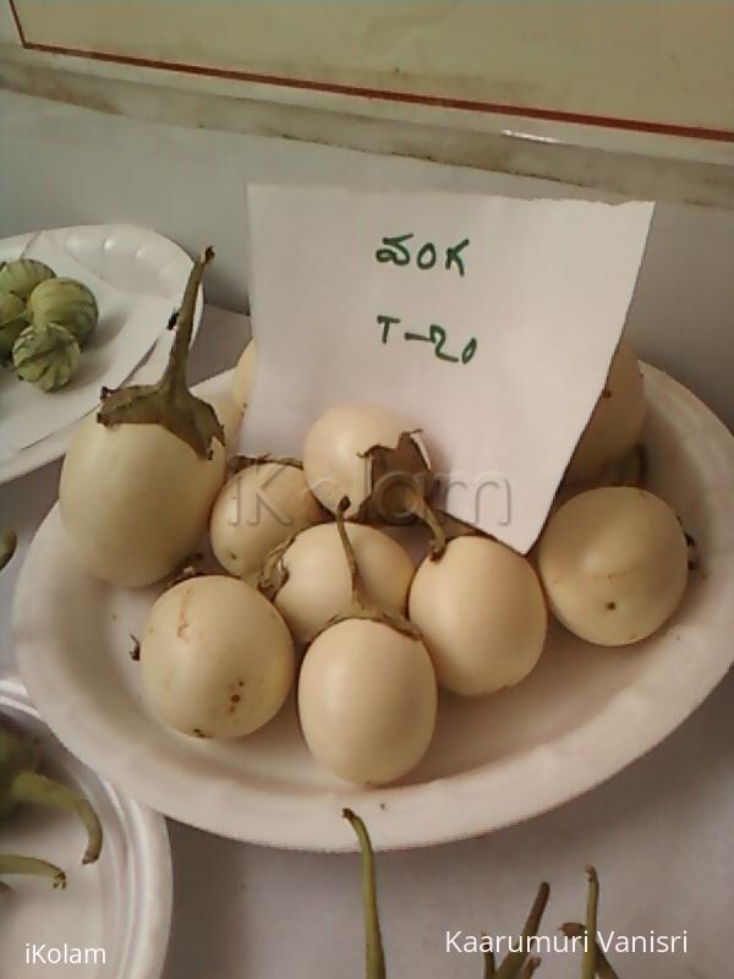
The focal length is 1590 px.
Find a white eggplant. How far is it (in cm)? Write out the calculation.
Position in the image: (144, 471)
Edges: (110, 581), (211, 253)
Apparent size = √((211 − 110)² + (581 − 253)²) = 343 px
True size ≈ 12.0 cm
Distance from the camera = focal length × true size / apparent size = 1590 × 12.0 / 343 = 55.6 cm
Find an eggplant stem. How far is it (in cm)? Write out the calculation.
Position in the image: (185, 328)
Edges: (171, 398), (204, 249)
Apparent size = √((204 − 171)² + (398 − 249)²) = 153 px
True size ≈ 5.3 cm
Distance from the camera = focal length × true size / apparent size = 1590 × 5.3 / 153 = 55.1 cm
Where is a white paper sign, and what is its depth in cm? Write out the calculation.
Position in the image: (444, 329)
Edges: (253, 289), (606, 362)
Apparent size = √((606 − 253)² + (362 − 289)²) = 360 px
True size ≈ 12.5 cm
Distance from the camera = focal length × true size / apparent size = 1590 × 12.5 / 360 = 55.2 cm
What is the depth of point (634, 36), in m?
0.537
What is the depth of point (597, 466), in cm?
57.4
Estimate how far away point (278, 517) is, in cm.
57.0
